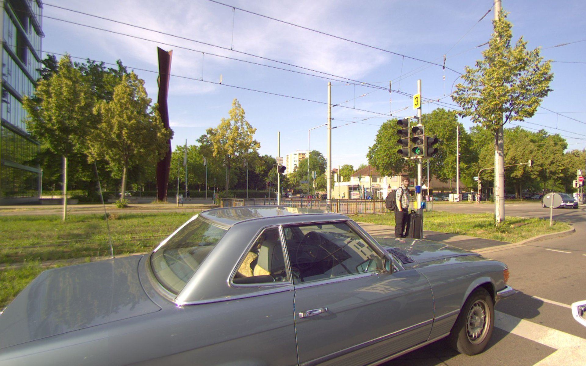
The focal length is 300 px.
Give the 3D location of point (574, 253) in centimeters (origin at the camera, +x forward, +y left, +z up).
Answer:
(690, -642, -151)

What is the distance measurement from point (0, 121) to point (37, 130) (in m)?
23.6

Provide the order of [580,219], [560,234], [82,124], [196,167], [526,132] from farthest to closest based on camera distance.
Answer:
[526,132] → [196,167] → [580,219] → [82,124] → [560,234]

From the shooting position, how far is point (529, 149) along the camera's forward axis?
5669 centimetres

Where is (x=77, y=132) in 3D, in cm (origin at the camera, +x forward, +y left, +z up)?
(1261, 914, 214)

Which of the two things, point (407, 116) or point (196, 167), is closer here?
point (407, 116)

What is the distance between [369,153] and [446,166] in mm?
13878

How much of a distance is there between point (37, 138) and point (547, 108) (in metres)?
28.2

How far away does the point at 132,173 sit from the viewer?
38878 mm

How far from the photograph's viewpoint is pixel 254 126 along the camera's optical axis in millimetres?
31646

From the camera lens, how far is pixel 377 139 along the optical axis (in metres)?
58.3

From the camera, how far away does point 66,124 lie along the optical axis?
12.0m

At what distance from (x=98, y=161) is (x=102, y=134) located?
35.4 ft

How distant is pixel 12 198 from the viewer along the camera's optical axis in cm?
3104

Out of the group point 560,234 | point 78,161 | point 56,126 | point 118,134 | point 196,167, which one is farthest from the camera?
point 196,167

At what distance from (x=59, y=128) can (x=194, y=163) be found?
1905 inches

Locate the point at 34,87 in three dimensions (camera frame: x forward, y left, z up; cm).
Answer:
(1178, 1021, 368)

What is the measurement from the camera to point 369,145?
5790cm

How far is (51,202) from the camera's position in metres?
29.1

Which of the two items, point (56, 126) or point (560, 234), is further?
point (56, 126)

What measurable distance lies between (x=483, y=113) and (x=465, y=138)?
57169 mm

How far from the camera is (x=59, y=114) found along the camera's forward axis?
1238 cm

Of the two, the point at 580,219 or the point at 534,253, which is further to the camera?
the point at 580,219
